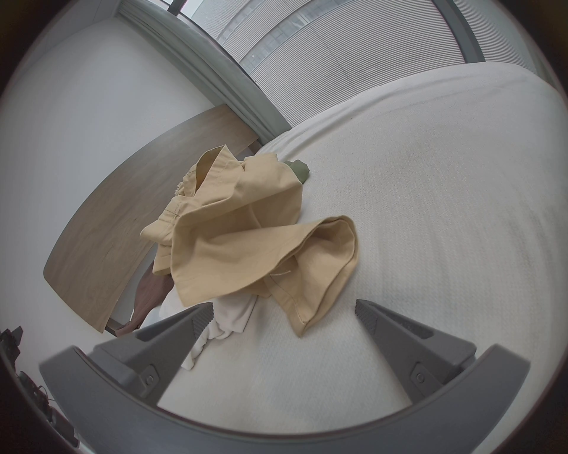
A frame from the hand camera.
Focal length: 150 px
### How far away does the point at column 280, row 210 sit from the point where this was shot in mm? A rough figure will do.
about 155 mm

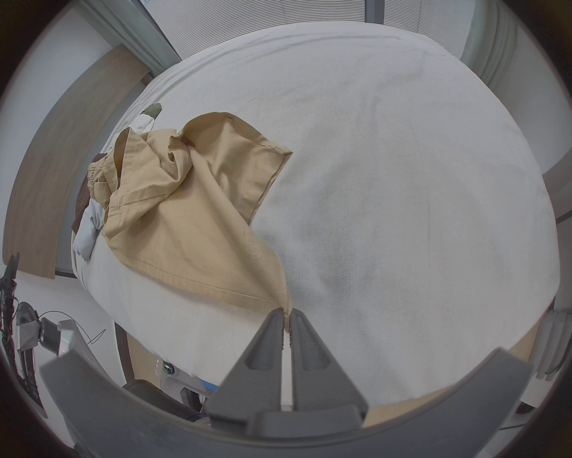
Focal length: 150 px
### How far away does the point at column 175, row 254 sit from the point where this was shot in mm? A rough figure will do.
about 166 mm

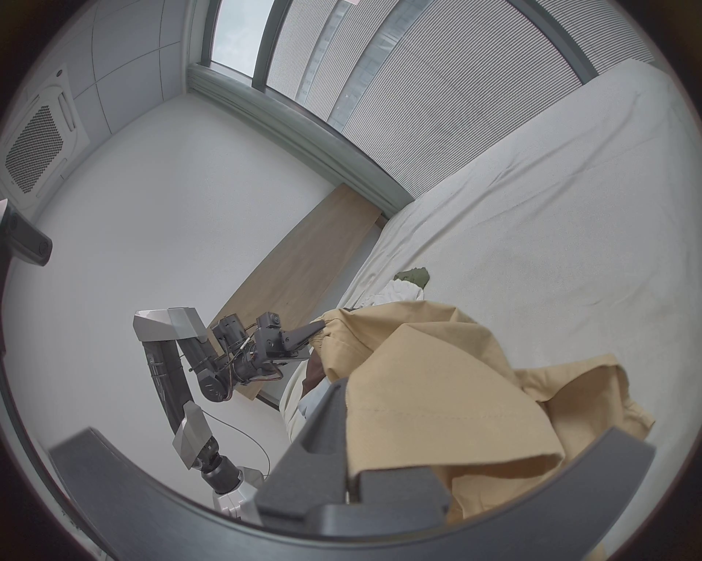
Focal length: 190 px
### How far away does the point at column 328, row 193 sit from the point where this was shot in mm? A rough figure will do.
about 1401 mm

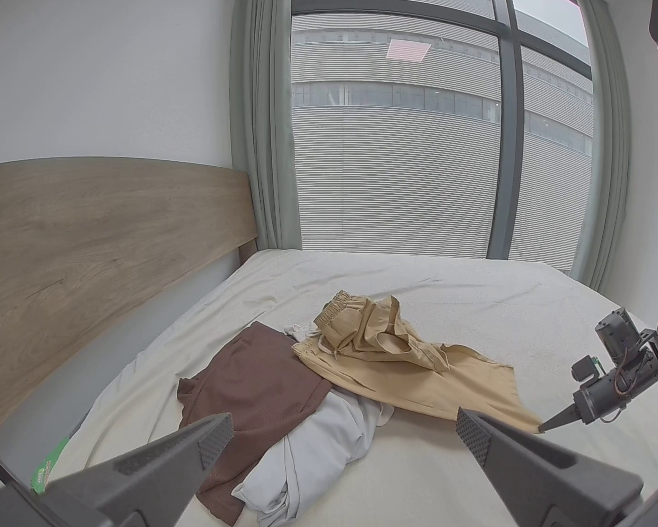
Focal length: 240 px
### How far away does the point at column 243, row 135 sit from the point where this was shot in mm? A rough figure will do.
about 1272 mm

